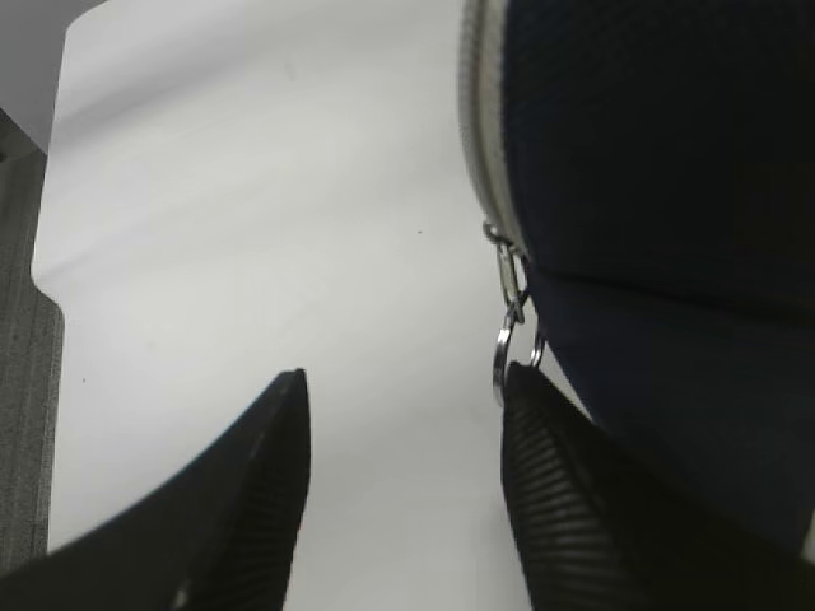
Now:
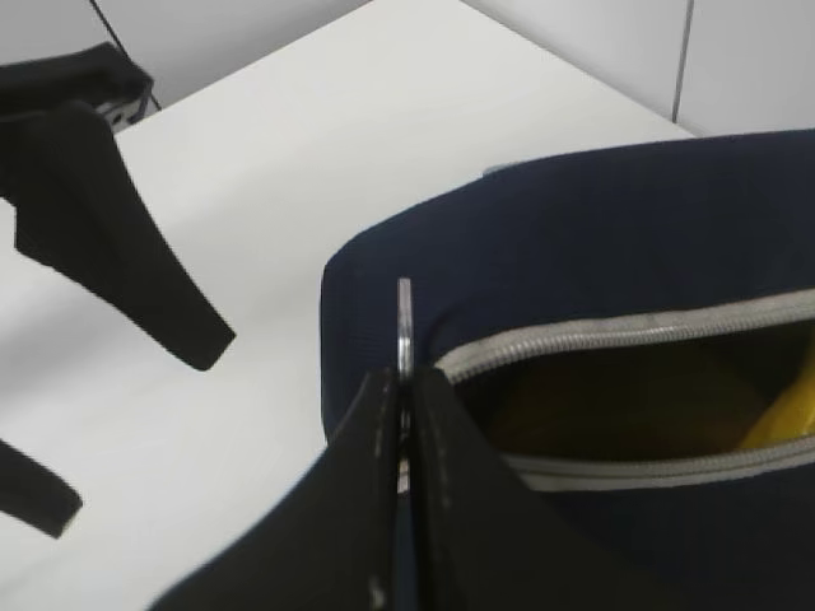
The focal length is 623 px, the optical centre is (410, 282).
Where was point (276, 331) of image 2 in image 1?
[412, 65]
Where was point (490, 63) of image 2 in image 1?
out of view
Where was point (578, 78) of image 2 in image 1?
out of view
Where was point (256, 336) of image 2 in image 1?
[387, 71]
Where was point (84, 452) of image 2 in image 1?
[187, 182]
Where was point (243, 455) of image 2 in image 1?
[367, 172]
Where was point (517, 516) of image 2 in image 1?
on the gripper
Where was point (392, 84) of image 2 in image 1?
out of view
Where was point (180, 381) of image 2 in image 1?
[296, 117]
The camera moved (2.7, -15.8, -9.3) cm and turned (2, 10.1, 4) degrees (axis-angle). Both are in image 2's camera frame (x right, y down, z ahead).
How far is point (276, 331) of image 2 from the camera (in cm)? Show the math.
In image 1: (412, 65)
Lens distortion: small
With the camera's turn undone = (412, 65) rotated by (-2, -10.1, -4) degrees = (287, 90)
Disparity in y = 90 - 331 = -241 px
Pixels from centre = 90 - 282 = -192 px
Depth = (focal length * move down - pixels from centre * move ahead) / disparity = (623 * (-15.8) - (-192) * (-9.3)) / (-241) = (-9843.4 - 1785.6) / (-241) = -11629 / (-241) = 48.3 cm
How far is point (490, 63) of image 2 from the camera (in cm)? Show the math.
In image 1: out of view, so can't triangulate
Estimated depth: about 66.1 cm
